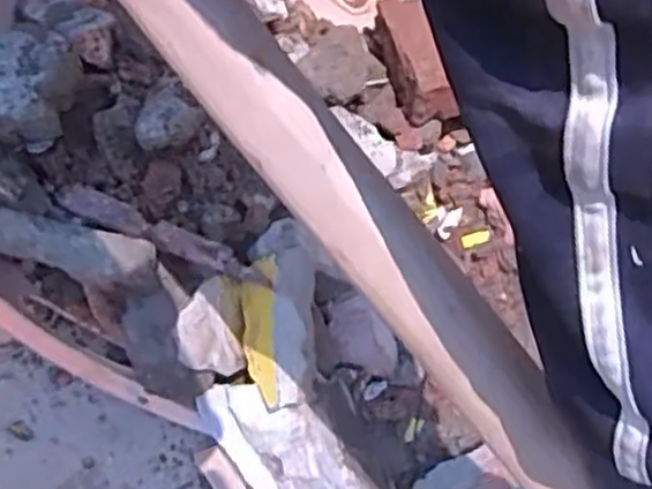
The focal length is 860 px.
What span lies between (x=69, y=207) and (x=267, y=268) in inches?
6.27

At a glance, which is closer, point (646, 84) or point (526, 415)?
point (646, 84)

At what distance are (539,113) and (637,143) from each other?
0.074 feet

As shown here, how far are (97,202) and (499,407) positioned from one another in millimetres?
399

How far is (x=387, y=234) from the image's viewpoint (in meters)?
0.304

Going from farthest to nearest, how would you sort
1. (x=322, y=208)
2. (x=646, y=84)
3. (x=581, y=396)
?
(x=322, y=208) > (x=581, y=396) > (x=646, y=84)

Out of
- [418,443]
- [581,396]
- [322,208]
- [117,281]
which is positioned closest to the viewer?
[581,396]

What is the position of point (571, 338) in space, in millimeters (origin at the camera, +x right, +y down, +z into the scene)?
(68, 26, 232)

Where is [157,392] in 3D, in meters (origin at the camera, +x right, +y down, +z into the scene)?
(-0.119, 0.105, 0.616)

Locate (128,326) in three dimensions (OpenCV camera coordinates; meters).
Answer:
(-0.138, 0.059, 0.619)

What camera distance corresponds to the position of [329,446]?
586 mm

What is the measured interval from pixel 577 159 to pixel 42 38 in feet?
1.667

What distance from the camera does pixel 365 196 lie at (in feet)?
0.990

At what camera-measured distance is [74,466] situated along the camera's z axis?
65.7cm

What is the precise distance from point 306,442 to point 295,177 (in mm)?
317

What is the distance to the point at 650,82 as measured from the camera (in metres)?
0.175

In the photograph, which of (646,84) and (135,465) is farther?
(135,465)

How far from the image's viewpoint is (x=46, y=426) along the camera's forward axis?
2.206 ft

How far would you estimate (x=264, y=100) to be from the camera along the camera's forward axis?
294mm

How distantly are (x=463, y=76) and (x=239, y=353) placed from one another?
43.5 centimetres

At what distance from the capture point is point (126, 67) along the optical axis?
64.8 centimetres

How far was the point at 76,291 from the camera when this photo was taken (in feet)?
2.143
